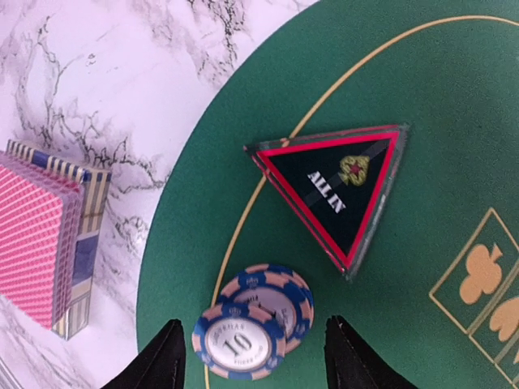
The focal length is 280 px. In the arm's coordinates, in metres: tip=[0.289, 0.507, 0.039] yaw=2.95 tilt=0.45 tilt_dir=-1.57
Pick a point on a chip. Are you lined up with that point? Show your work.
Chip: pixel (238, 339)
Spot straight below the gripper: (258, 323)
Error right in the image ≈ -0.008 m
Error up in the image ≈ -0.009 m
Image right, in the arm's axes = (cos(yaw), sin(yaw)) = (cos(2.95), sin(2.95)) = (-0.982, 0.190)
Image up, in the arm's axes = (-sin(yaw), cos(yaw)) = (-0.190, -0.982)
Move = error right * image right + error up * image up = -0.008 * (-0.982, 0.190) + (-0.009) * (-0.190, -0.982) = (0.010, 0.007) m
Target = tip + move = (0.289, 0.507) + (0.010, 0.007) = (0.299, 0.514) m
Length of the move = sqrt(0.010^2 + 0.007^2) = 0.012 m
Lined up (within 0.02 m)? 0.012 < 0.02, so yes
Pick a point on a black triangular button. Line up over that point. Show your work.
Black triangular button: pixel (334, 177)
Spot straight below the gripper: (258, 323)
Error right in the image ≈ 0.031 m
Error up in the image ≈ 0.057 m
Image right, in the arm's axes = (cos(yaw), sin(yaw)) = (cos(2.95), sin(2.95)) = (-0.982, 0.190)
Image up, in the arm's axes = (-sin(yaw), cos(yaw)) = (-0.190, -0.982)
Move = error right * image right + error up * image up = 0.031 * (-0.982, 0.190) + 0.057 * (-0.190, -0.982) = (-0.041, -0.050) m
Target = tip + move = (0.289, 0.507) + (-0.041, -0.050) = (0.248, 0.457) m
Length of the move = sqrt((-0.041)^2 + (-0.050)^2) = 0.065 m
Lined up to begin with (within 0.02 m)? 0.065 >= 0.02, so no
